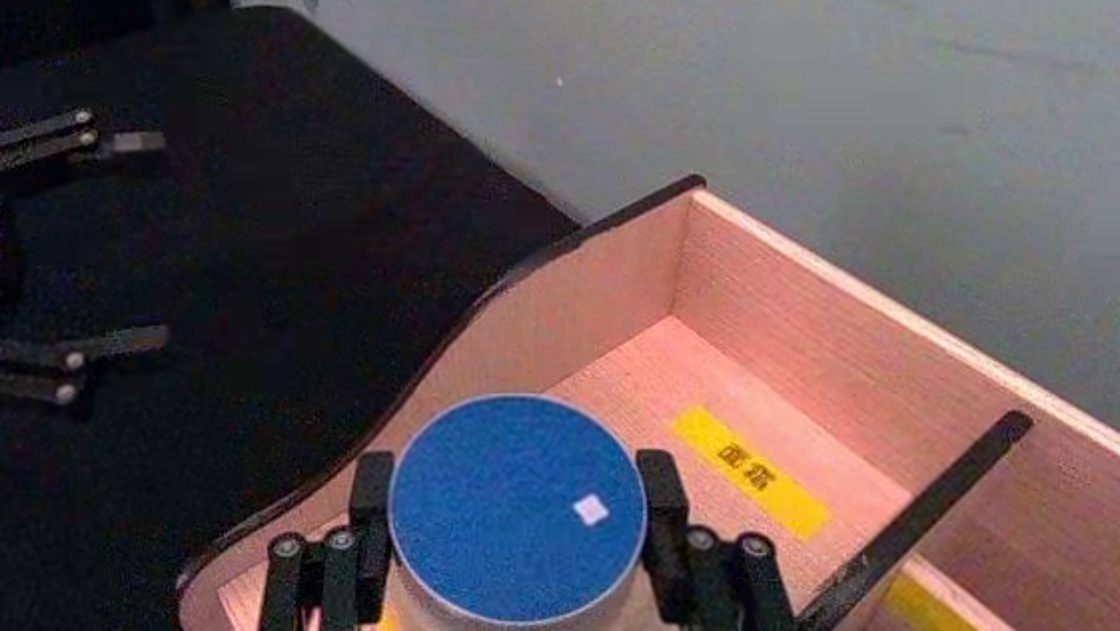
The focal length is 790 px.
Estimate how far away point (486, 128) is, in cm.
52.5
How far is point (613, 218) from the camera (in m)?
0.238
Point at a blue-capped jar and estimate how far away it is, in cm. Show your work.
Location: (516, 508)
Edges: (390, 511), (645, 511)
Size in pixels = 645 - 390 = 255 px
Physical size ~ 4.6 cm
Depth = focal length * physical size / size in pixels = 790 * 4.6 / 255 = 14.3 cm
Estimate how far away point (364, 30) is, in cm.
62.8
